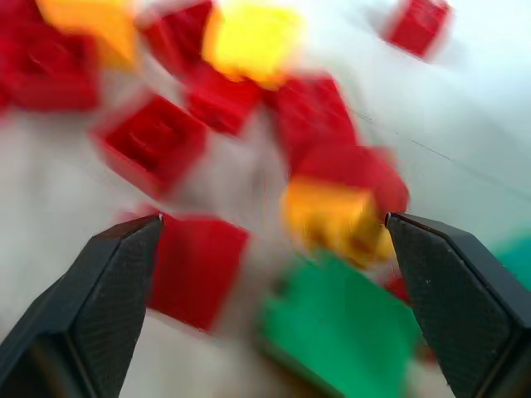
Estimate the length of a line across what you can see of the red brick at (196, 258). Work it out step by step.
Actual span ≈ 3.3 cm
Edge pixels: (181, 321), (207, 219)
Apparent span = √((207 - 181)² + (321 - 219)²) = 105 px
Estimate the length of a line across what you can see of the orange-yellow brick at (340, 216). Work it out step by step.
Actual span ≈ 2.2 cm
Edge pixels: (333, 253), (346, 187)
Apparent span = √((346 - 333)² + (253 - 187)²) = 67 px
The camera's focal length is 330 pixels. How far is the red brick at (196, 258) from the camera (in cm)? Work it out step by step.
Distance from the camera = focal length × actual span / apparent span = 330 × 3.3 / 105 = 10.4 cm
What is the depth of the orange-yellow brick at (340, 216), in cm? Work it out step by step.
Distance from the camera = focal length × actual span / apparent span = 330 × 2.2 / 67 = 10.8 cm
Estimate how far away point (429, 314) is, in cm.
7.8
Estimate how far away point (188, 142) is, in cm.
12.7
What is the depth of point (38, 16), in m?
0.130
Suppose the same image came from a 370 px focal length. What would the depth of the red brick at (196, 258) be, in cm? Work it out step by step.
Distance from the camera = focal length × actual span / apparent span = 370 × 3.3 / 105 = 11.6 cm
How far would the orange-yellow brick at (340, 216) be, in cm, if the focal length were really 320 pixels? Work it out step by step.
Distance from the camera = focal length × actual span / apparent span = 320 × 2.2 / 67 = 10.5 cm
